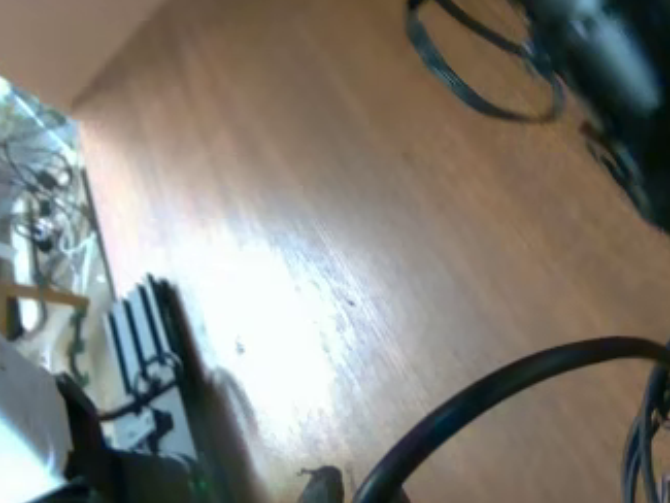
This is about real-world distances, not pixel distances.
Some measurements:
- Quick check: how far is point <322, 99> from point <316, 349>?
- 0.211 m
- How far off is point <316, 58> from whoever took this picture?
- 0.572 m
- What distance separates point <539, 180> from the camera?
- 0.402 m
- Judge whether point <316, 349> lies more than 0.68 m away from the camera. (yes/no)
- no
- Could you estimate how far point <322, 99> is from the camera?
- 0.549 m
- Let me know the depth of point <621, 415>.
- 0.326 m
